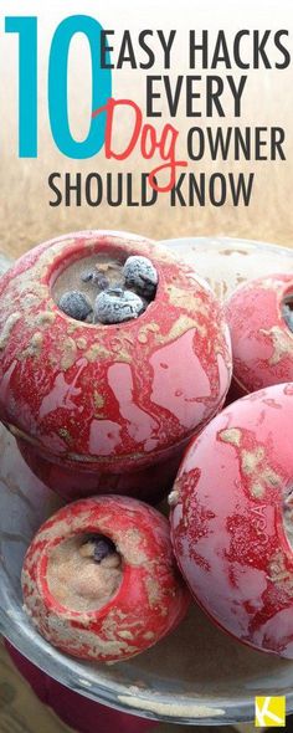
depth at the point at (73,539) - 42.3 cm
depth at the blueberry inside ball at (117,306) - 41.2 cm
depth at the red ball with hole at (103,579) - 41.3 cm
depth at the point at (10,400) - 42.6 cm
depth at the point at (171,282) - 42.7 cm
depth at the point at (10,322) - 42.2 cm
